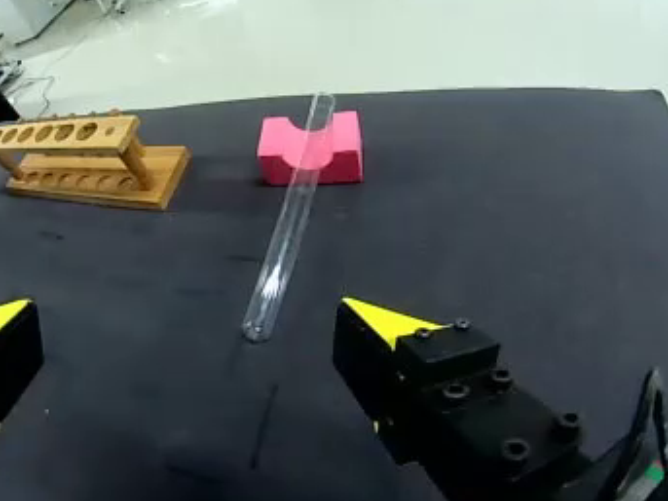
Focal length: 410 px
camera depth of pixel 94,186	0.349 m.
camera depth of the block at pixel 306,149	0.319 m.
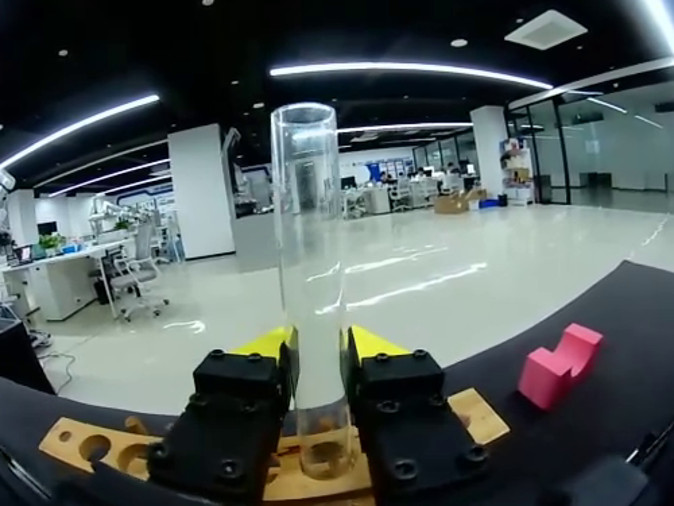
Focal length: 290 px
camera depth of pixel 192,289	3.137 m.
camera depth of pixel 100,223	3.395 m.
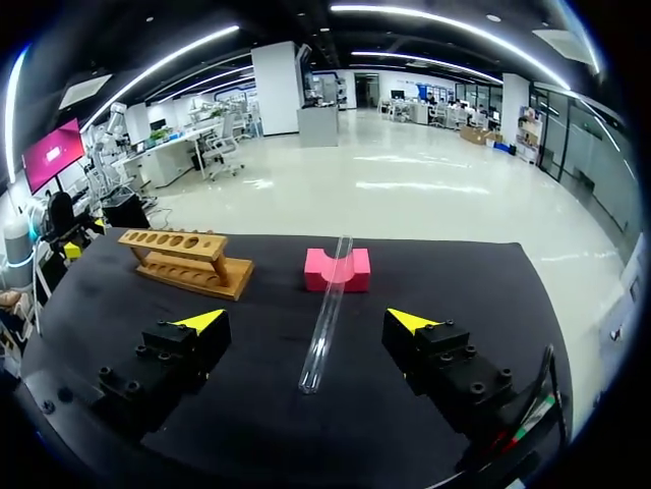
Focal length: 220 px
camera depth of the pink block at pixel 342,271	0.269 m.
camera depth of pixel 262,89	4.067 m.
